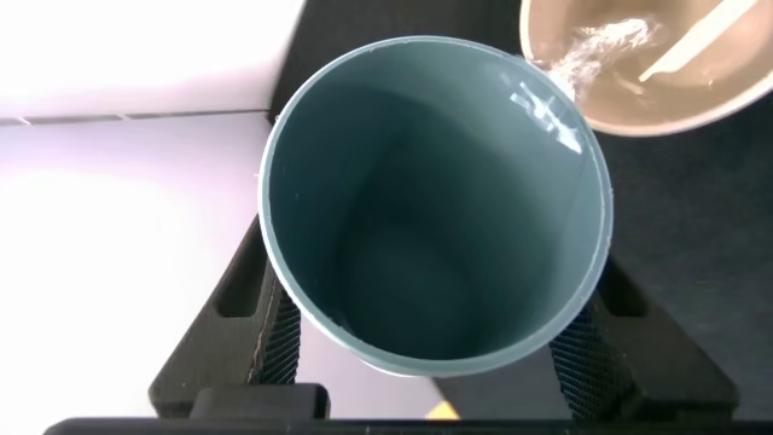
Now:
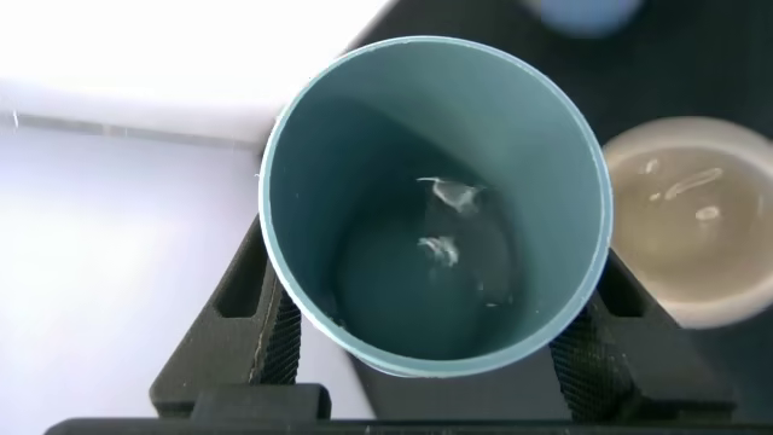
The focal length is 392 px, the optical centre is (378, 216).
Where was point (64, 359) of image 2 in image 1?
[98, 325]
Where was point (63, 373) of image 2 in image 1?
[99, 337]
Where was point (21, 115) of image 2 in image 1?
[29, 116]
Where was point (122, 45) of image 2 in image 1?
[88, 24]
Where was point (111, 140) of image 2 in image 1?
[117, 126]
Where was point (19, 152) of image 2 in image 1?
[35, 150]
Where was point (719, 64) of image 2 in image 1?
out of view
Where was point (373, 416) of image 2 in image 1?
hidden
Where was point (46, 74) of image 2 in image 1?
[32, 70]
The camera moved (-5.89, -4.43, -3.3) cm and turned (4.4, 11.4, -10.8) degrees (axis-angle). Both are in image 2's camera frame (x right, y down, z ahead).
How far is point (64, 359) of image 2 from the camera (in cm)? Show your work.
In image 1: (98, 325)
Lens distortion: small
Without the rotation = (98, 325) rotated by (-4.4, -11.4, 10.8) degrees = (-74, 308)
Shift in x = -74 - 64 = -138 px
Pixels from centre = -74 - 378 = -452 px
Depth = (focal length · move right - pixels from centre · move ahead) / shift = (392 · (-5.89) - (-452) · (-3.3)) / (-138) = (-2308.88 - 1491.6) / (-138) = -3800.48 / (-138) = 27.5 cm
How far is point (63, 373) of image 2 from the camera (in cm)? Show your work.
In image 1: (99, 337)
Lens distortion: small
Without the rotation = (99, 337) rotated by (-4.4, -11.4, 10.8) degrees = (-77, 323)
Shift in x = -77 - 63 = -140 px
Pixels from centre = -77 - 378 = -455 px
Depth = (focal length · move right - pixels from centre · move ahead) / shift = (392 · (-5.89) - (-455) · (-3.3)) / (-140) = (-2308.88 - 1501.5) / (-140) = -3810.38 / (-140) = 27.2 cm
